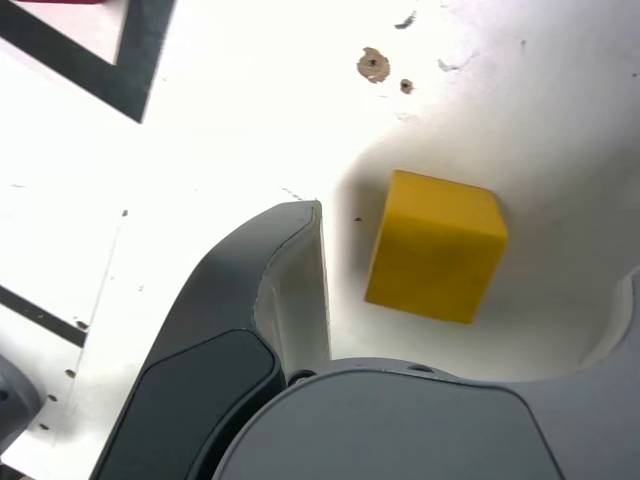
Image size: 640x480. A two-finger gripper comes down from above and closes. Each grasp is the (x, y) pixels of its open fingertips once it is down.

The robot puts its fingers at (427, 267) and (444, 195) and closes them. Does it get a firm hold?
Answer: No

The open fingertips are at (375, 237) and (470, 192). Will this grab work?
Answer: No

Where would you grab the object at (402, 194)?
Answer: [[339, 213], [513, 271]]

